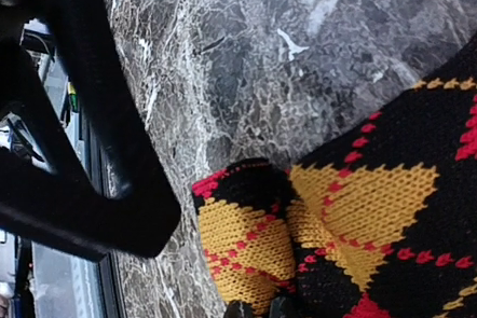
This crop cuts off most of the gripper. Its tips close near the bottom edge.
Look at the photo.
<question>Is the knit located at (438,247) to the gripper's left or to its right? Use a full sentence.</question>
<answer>To center on the knit located at (438,247), the arm must translate right.</answer>
